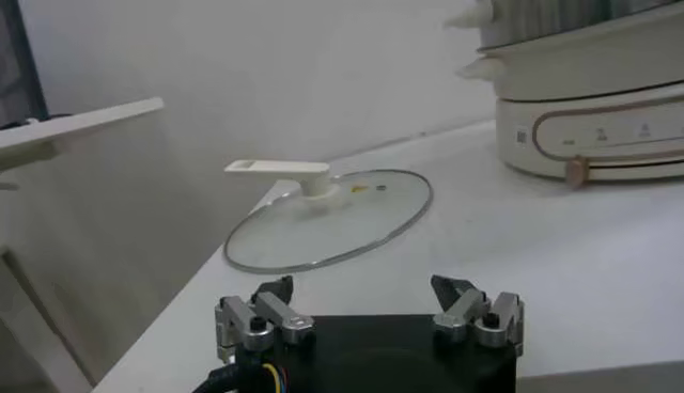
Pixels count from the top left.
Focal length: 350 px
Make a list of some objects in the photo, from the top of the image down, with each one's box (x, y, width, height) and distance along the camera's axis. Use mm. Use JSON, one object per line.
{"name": "white shelf", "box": [0, 97, 164, 57], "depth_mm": 433}
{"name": "glass pot lid", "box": [223, 161, 210, 112], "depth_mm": 449}

